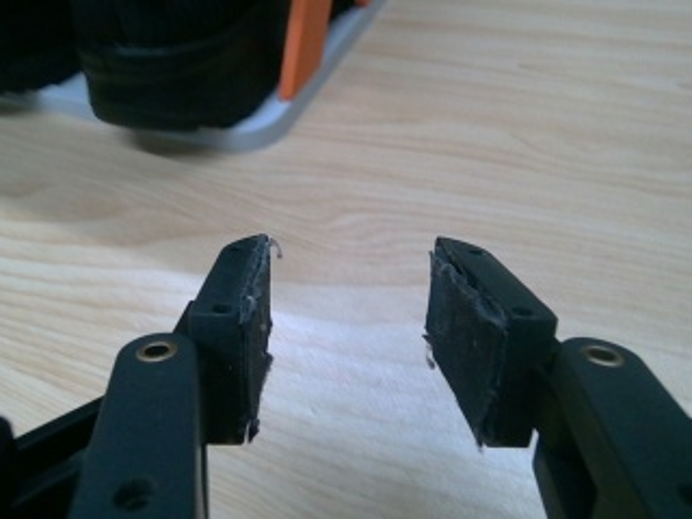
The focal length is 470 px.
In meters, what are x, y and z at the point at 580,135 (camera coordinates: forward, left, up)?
(0.227, -0.109, 0.058)

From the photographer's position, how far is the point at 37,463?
0.197ft

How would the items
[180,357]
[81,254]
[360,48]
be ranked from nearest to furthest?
[180,357] < [81,254] < [360,48]

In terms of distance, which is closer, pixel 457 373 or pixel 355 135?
pixel 457 373

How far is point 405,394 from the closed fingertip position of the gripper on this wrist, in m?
0.058

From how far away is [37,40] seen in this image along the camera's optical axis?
0.249 metres

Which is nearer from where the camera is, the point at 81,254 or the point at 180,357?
the point at 180,357

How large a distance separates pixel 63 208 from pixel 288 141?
0.113 metres

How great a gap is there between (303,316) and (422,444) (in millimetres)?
59

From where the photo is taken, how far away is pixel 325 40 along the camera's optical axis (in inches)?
9.82

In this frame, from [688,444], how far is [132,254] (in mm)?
191

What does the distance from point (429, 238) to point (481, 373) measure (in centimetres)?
11.4

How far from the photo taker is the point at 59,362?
6.47 inches

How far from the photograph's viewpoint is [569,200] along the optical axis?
202mm

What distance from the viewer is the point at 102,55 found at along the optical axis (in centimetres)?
19.0

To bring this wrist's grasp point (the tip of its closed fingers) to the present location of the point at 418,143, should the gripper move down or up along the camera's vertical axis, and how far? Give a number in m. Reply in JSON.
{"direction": "up", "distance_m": 0.062}

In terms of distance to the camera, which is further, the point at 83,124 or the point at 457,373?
the point at 83,124

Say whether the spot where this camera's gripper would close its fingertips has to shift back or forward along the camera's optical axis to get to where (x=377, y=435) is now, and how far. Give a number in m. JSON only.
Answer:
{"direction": "forward", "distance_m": 0.033}

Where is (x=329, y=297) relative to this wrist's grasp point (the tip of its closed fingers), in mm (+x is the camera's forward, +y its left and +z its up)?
(64, 7, -8)

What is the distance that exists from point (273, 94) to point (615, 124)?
0.545ft

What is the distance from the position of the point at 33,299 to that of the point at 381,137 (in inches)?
6.74

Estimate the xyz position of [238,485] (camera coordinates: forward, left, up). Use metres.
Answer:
(0.138, 0.032, -0.067)

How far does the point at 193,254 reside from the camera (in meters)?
0.193

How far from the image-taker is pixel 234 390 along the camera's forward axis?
77mm

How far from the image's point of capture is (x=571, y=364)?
7.0cm

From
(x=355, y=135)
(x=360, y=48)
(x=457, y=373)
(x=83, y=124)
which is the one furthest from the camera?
(x=360, y=48)

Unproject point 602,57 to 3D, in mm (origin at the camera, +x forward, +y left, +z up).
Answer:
(266, -140, 111)
